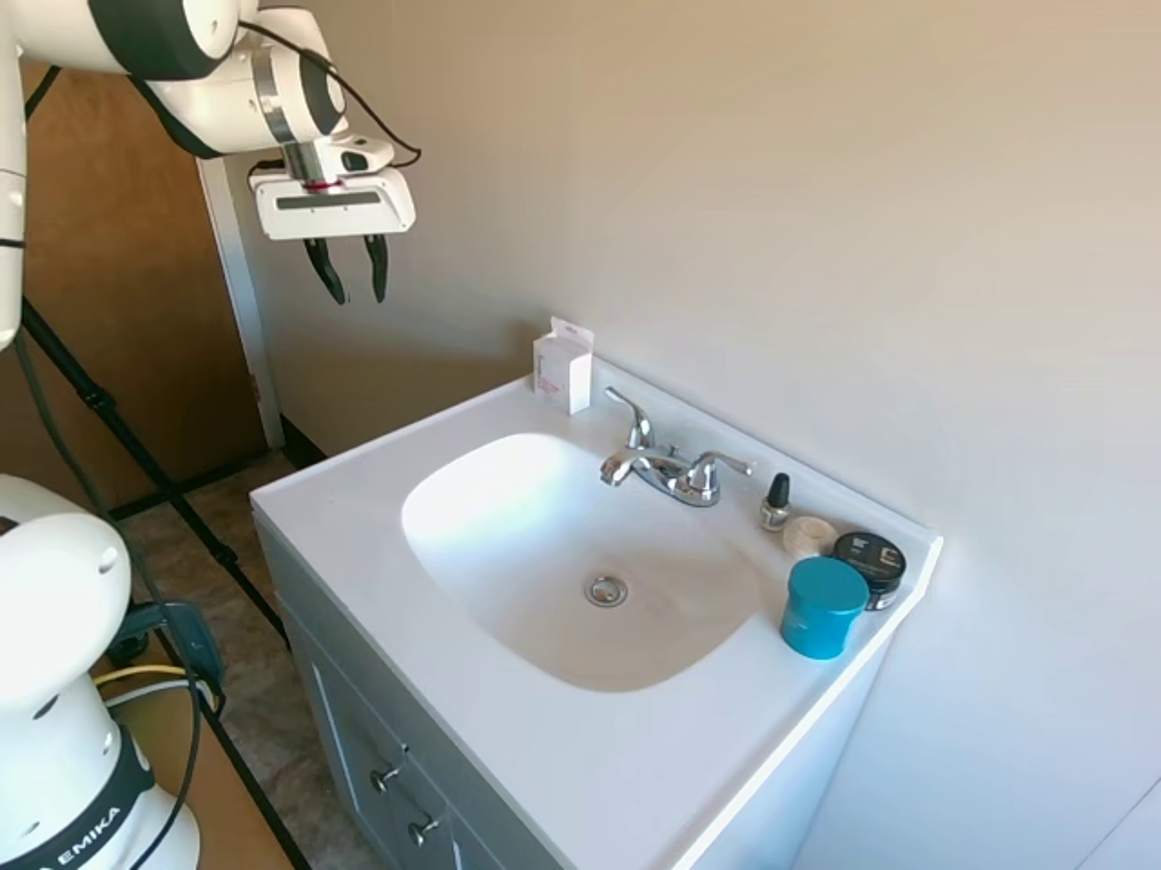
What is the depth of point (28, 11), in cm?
35.4
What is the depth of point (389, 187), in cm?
86.3
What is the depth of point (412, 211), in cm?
90.8
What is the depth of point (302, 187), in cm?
88.2
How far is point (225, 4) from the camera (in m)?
0.395
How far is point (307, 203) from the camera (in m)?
0.897
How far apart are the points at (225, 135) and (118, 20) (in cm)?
41.4
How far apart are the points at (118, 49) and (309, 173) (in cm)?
49.3
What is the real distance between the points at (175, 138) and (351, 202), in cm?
20.7
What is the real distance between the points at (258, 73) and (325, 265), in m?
0.274
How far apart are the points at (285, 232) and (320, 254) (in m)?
0.048
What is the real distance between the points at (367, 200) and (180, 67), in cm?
50.2
